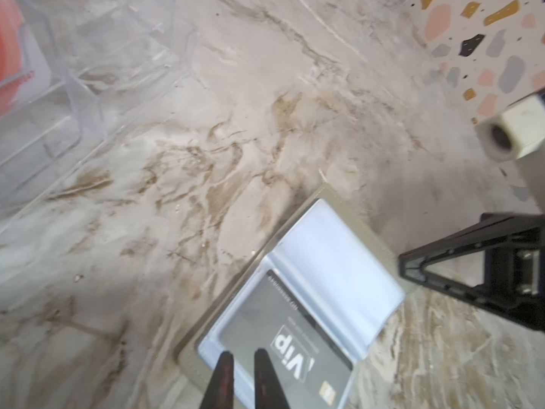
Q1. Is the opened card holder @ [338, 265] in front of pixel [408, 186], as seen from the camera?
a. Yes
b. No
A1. a.

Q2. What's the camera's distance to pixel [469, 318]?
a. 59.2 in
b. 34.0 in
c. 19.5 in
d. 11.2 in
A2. d.

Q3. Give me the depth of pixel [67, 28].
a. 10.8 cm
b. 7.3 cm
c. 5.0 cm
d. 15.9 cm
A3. d.

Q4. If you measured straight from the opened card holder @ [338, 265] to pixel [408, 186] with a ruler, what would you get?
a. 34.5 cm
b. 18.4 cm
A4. b.

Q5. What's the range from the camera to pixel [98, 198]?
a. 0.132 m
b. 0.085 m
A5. a.

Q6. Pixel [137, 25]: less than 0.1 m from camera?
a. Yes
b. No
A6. b.

